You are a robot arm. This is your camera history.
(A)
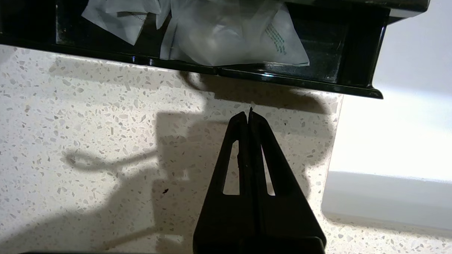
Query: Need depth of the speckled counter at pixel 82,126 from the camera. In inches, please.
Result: 7.7
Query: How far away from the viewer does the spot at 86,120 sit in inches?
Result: 7.7
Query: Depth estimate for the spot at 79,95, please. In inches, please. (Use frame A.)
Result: 7.5
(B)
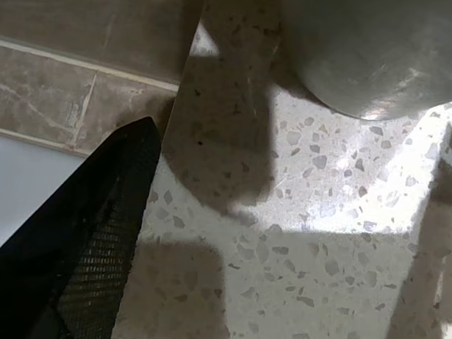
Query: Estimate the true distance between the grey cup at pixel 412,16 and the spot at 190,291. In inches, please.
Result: 4.5
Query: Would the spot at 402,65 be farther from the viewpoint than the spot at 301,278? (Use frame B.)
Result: No.
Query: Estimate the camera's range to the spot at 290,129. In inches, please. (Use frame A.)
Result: 7.6
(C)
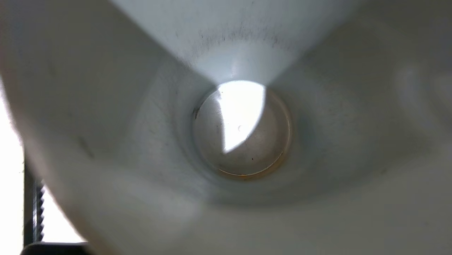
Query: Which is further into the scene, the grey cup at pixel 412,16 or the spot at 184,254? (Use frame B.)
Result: spot at 184,254
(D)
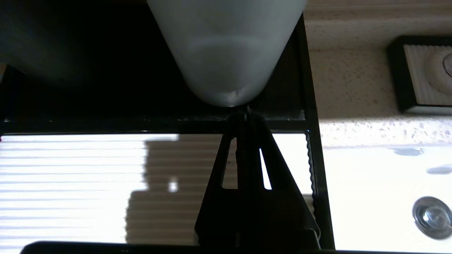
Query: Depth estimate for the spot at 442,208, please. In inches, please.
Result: 12.5
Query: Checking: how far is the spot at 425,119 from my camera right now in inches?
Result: 9.1
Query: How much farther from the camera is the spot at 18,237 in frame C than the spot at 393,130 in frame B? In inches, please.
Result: 1.7
